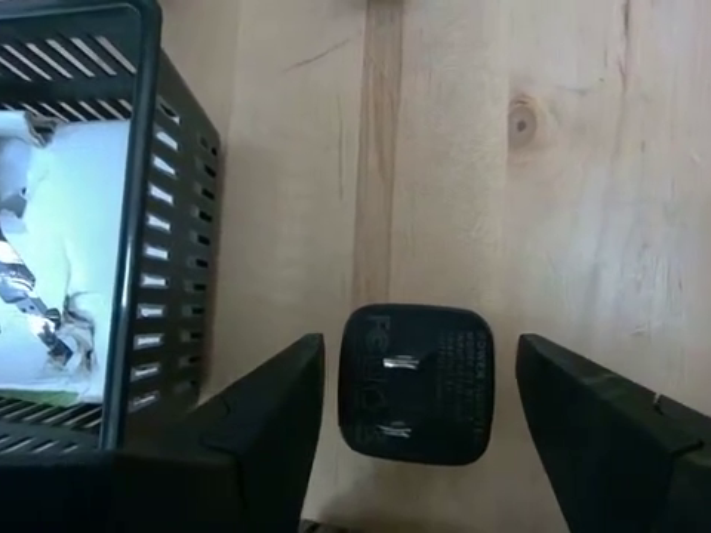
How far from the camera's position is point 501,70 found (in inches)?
5.42

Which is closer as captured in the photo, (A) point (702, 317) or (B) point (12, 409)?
(A) point (702, 317)

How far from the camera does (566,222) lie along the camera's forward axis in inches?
5.05

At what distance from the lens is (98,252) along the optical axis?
0.14 meters

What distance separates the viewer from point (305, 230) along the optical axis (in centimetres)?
14.8

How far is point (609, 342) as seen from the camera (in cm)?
12.2

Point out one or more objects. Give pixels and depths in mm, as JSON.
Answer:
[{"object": "basket", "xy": [36, 222], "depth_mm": 148}, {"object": "small black plug adapter", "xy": [418, 384], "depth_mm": 96}]

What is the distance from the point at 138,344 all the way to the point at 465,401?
7.2cm

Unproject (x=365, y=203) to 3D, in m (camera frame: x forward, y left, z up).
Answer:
(0.144, -0.003, 0.019)

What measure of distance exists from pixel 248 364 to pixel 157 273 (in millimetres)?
45

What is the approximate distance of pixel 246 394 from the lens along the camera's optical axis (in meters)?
0.07

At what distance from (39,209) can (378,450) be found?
0.411 ft

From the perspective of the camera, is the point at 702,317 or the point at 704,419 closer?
the point at 704,419

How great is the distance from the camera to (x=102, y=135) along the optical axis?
145 millimetres

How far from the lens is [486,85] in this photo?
0.454ft

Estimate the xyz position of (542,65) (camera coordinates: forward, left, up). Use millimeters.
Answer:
(135, -54, 58)

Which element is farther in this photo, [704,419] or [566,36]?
[566,36]
